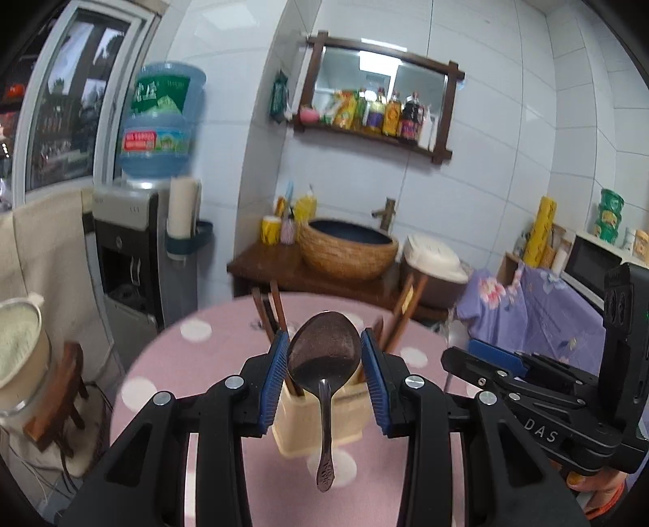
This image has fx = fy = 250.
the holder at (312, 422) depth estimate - 24cm
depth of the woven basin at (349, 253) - 78cm
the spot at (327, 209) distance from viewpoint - 116cm
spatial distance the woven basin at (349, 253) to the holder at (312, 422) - 59cm
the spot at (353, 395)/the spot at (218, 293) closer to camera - The spot at (353, 395)
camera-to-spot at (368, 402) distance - 27cm
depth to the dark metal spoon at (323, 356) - 11cm
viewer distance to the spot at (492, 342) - 73cm
